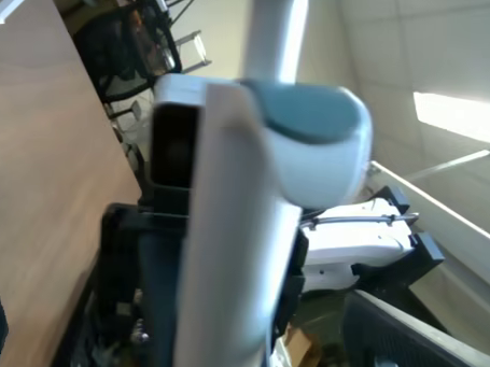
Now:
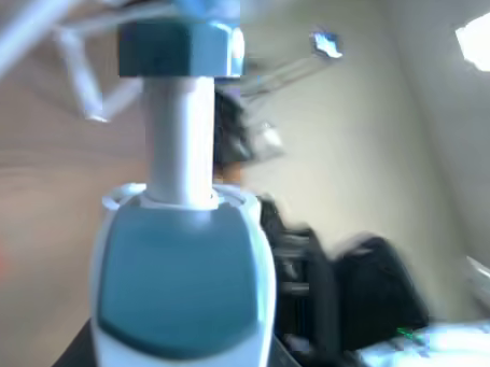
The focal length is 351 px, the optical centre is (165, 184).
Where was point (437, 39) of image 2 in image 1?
out of view
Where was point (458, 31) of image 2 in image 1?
out of view
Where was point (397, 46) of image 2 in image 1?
out of view
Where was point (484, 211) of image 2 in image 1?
[384, 112]
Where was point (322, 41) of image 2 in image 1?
out of view
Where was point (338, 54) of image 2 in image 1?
out of view
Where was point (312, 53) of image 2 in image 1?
out of view
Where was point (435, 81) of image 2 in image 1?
out of view
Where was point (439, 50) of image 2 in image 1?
out of view
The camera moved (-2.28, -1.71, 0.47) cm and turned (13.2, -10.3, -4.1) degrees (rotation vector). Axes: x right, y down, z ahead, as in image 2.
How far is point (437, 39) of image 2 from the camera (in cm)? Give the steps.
Match in image 1: out of view, so can't triangulate
Estimated depth ≈ 293.8 cm
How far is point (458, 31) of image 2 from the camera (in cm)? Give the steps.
Match in image 1: out of view, so can't triangulate
Estimated depth ≈ 278.1 cm
